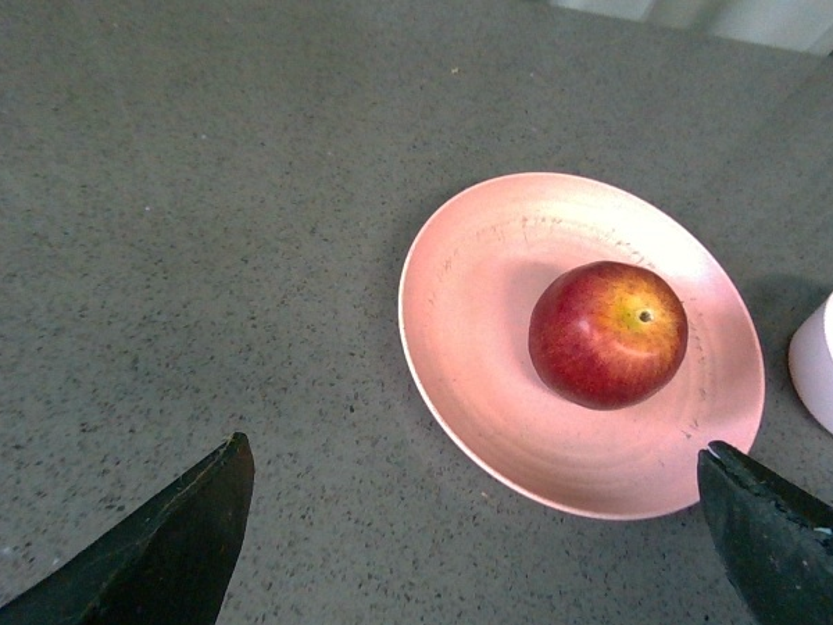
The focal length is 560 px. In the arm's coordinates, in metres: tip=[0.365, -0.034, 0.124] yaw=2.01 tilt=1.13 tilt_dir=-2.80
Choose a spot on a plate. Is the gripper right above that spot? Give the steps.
Plate: pixel (483, 257)
Spot straight below the gripper: (351, 610)
Error right in the image: about 0.066 m
Error up in the image: about 0.206 m
Image right, in the arm's axes = (cos(yaw), sin(yaw)) = (cos(2.01), sin(2.01)) = (-0.425, 0.905)
Image up, in the arm's axes = (-sin(yaw), cos(yaw)) = (-0.905, -0.425)
Move = error right * image right + error up * image up = 0.066 * (-0.425, 0.905) + 0.206 * (-0.905, -0.425) = (-0.214, -0.028) m
Goal = tip + move = (0.365, -0.034) + (-0.214, -0.028) = (0.151, -0.062) m
Length of the move = sqrt((-0.214)^2 + (-0.028)^2) = 0.216 m
Lined up (within 0.02 m)? 0.216 >= 0.02, so no
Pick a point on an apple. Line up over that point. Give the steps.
Apple: pixel (607, 327)
Spot straight below the gripper: (351, 610)
Error right in the image: about 0.106 m
Error up in the image: about 0.119 m
Image right, in the arm's axes = (cos(yaw), sin(yaw)) = (cos(2.01), sin(2.01)) = (-0.425, 0.905)
Image up, in the arm's axes = (-sin(yaw), cos(yaw)) = (-0.905, -0.425)
Move = error right * image right + error up * image up = 0.106 * (-0.425, 0.905) + 0.119 * (-0.905, -0.425) = (-0.153, 0.045) m
Goal = tip + move = (0.365, -0.034) + (-0.153, 0.045) = (0.212, 0.011) m
Length of the move = sqrt((-0.153)^2 + 0.045^2) = 0.159 m
Lined up before the move (within 0.02 m)? 0.159 >= 0.02, so no
